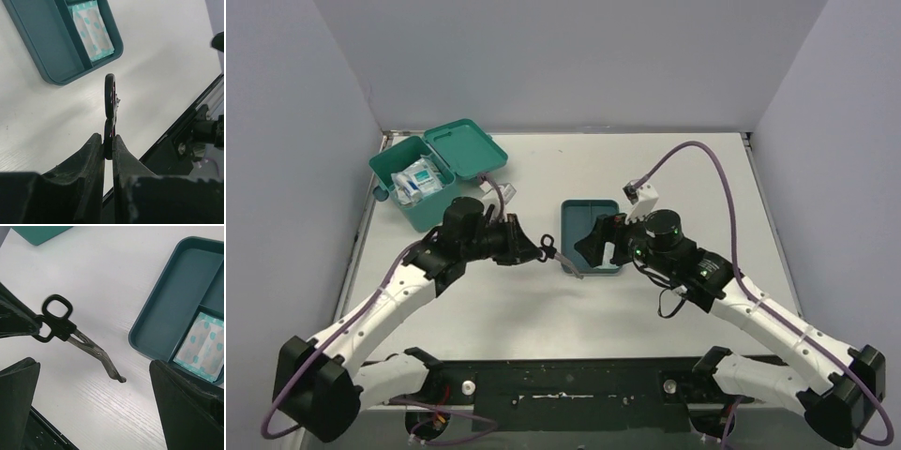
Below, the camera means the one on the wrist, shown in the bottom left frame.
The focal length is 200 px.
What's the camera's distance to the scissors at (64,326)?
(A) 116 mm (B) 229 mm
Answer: B
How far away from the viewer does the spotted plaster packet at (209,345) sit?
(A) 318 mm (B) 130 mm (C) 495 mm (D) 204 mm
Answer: A
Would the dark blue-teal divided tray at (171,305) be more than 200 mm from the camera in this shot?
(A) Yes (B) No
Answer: A
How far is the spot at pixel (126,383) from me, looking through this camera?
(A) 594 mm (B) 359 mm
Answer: B
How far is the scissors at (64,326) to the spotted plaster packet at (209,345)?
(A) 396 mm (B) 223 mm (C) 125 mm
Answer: B
